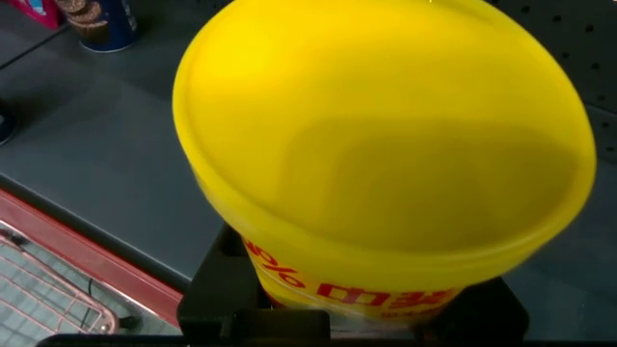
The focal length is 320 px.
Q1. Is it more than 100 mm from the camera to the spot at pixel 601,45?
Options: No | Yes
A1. Yes

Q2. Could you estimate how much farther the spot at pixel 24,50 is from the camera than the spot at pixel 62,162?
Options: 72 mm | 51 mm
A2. 72 mm

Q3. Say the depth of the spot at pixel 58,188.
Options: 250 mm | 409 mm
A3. 250 mm

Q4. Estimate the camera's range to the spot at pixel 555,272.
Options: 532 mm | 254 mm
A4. 254 mm

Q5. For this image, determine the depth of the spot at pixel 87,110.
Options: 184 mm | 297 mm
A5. 297 mm

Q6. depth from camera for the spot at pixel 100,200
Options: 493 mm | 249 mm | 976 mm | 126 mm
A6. 249 mm

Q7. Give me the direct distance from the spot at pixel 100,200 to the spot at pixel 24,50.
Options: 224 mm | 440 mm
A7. 224 mm

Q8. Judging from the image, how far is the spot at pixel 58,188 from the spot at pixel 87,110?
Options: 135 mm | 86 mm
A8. 86 mm

